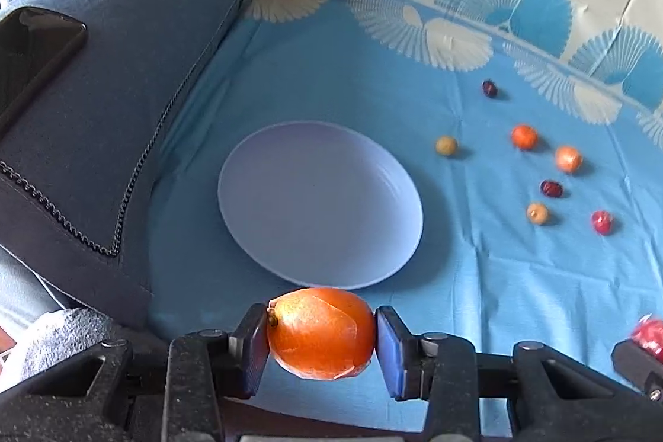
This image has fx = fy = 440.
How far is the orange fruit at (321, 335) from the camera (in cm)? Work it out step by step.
Actual size: about 2.9 cm
Edges: (321, 287), (321, 380)
Size in pixels = 380 - 287 = 93 px
Depth = focal length * actual size / size in pixels = 440 * 2.9 / 93 = 13.7 cm
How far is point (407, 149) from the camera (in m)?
0.522
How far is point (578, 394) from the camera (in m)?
0.076
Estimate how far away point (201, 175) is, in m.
0.419
